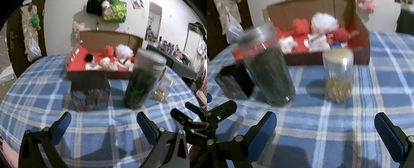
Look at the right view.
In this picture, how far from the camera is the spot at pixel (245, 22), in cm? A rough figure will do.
Around 122 centimetres.
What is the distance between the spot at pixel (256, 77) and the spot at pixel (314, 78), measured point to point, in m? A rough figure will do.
They're about 0.11 metres apart.
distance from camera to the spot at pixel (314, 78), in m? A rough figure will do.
It's 0.23 metres away.
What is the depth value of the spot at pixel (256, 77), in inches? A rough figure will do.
6 inches, roughly.
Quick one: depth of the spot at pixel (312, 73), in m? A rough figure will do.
Estimated at 0.24 metres.
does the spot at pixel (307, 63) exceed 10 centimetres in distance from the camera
Yes.
